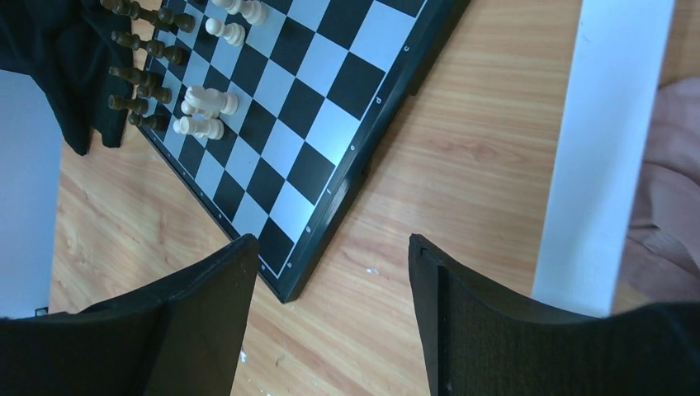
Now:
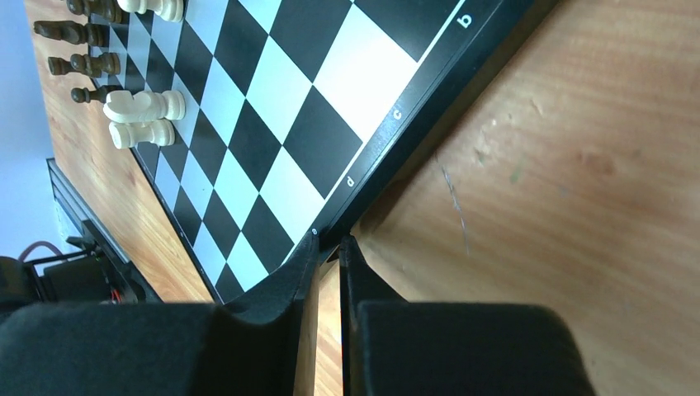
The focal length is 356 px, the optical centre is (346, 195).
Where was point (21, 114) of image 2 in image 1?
[24, 272]
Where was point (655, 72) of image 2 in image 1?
out of view
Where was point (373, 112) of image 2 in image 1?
out of view
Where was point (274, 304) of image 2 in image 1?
on the gripper
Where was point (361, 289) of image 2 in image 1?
on the gripper
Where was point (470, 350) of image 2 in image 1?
on the gripper
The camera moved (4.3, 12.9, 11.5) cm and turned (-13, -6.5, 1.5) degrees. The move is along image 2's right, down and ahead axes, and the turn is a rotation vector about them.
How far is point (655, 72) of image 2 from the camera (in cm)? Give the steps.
Match in image 1: out of view, so can't triangulate
Estimated depth ≈ 8.1 cm
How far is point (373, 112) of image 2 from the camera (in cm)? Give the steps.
Match in image 1: out of view, so can't triangulate
Estimated depth ≈ 11.7 cm
